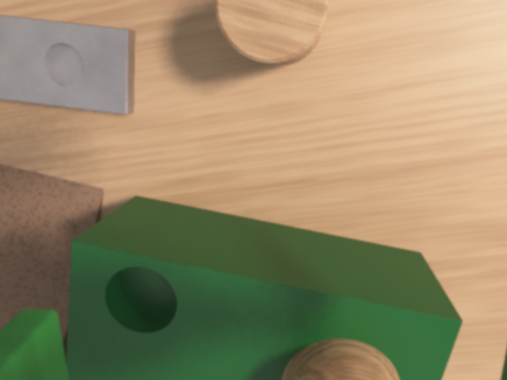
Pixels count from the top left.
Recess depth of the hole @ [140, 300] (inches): 0.6
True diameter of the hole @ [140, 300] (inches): 1.3
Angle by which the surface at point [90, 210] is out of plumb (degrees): 69
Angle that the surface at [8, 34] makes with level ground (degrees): 0
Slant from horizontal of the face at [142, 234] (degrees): 90
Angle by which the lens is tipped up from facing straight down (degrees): 16
